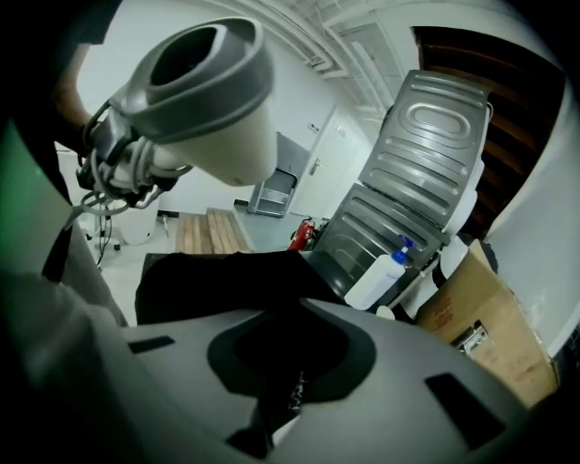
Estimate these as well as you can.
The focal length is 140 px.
Question: Could you figure out which of the surface at 346,140 and the surface at 207,220 is farther away?
A: the surface at 207,220
B: the surface at 346,140
Answer: B: the surface at 346,140

Question: The surface at 371,141 and the surface at 212,181: which one is nearer to the camera?
A: the surface at 371,141
B: the surface at 212,181
Answer: B: the surface at 212,181

Question: Can you tell how far the surface at 311,185 is from the camera?
A: 1.1 m
B: 2.4 m
C: 3.6 m
D: 1.6 m
Answer: B: 2.4 m

Question: Which is the more distant of the surface at 324,203 and the surface at 202,214?
A: the surface at 202,214
B: the surface at 324,203
Answer: B: the surface at 324,203

Question: What's the distance between the surface at 346,140 and the surface at 212,181?
A: 8.7 m
B: 16.3 m
C: 2.4 m
D: 4.6 m
Answer: C: 2.4 m

